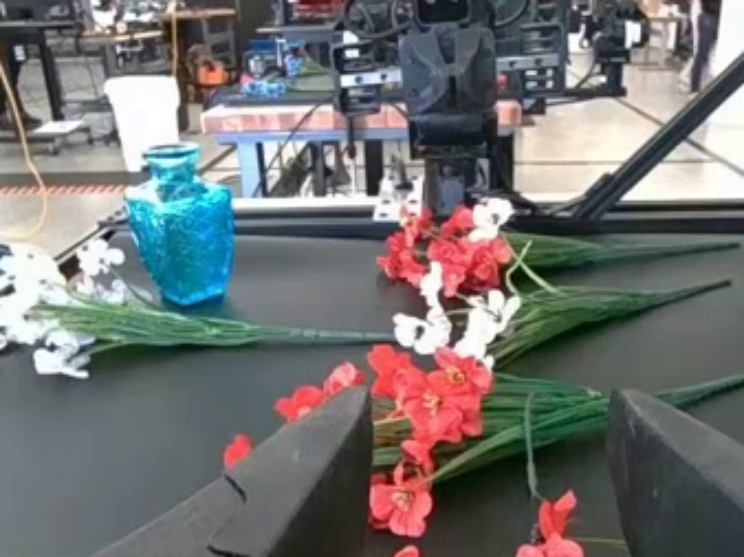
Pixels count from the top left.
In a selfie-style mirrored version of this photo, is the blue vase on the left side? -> no
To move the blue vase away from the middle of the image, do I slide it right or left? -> left
